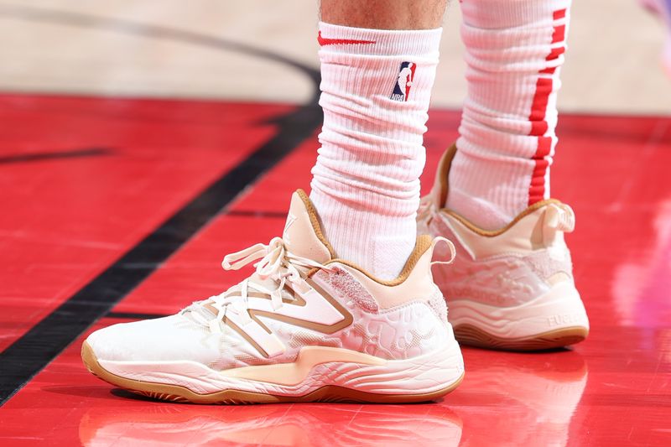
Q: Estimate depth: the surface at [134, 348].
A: The camera is 142.6 centimeters from the surface at [134, 348].
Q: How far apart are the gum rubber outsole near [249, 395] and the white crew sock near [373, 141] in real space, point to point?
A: That's roughly 23.6 centimeters.
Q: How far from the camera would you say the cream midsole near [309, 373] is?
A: Looks like 143.4 centimeters.
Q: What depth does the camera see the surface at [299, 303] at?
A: Depth: 144.0 centimeters.
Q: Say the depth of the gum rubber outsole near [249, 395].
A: I'd say 143.1 centimeters.
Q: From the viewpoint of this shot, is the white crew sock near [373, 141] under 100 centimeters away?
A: No
